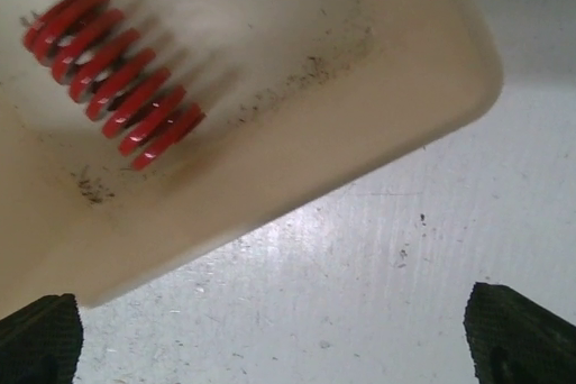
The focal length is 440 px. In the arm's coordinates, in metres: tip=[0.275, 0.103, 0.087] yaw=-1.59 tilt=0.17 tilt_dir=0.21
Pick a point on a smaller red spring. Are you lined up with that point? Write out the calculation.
Smaller red spring: at (73, 39)
Going straight down, the gripper lands at: (274, 189)
Offset right in the image ≈ -0.057 m
Offset up in the image ≈ 0.057 m
Image right, in the arm's axes = (cos(yaw), sin(yaw)) = (cos(-1.59), sin(-1.59)) = (-0.019, -1.000)
Image up, in the arm's axes = (-sin(yaw), cos(yaw)) = (1.000, -0.019)
Move = offset right * image right + offset up * image up = -0.057 * (-0.019, -1.000) + 0.057 * (1.000, -0.019) = (0.058, 0.056) m
Target = tip + move = (0.275, 0.103) + (0.058, 0.056) = (0.333, 0.159) m
Length of the move = sqrt(0.058^2 + 0.056^2) = 0.081 m
Lined up (within 0.02 m)? 0.081 >= 0.02, so no
